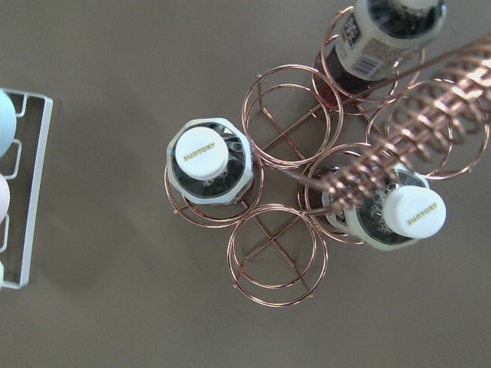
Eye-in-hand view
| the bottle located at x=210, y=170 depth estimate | 23.5 centimeters. |
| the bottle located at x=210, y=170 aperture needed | 6.2 centimeters. |
